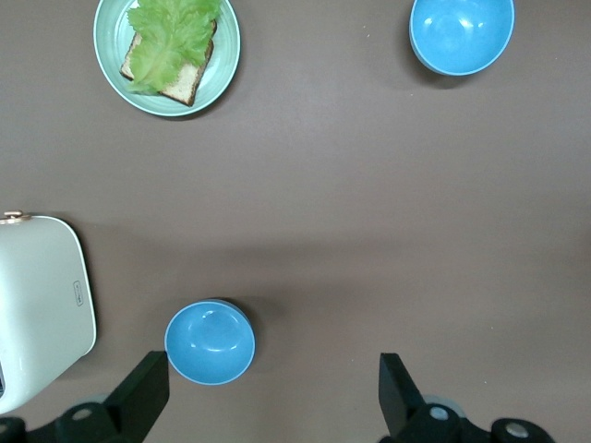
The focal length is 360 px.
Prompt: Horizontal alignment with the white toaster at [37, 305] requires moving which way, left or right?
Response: Left.

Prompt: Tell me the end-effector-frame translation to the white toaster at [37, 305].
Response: Left: 31.9 cm, down: 6.4 cm, forward: 27.8 cm.

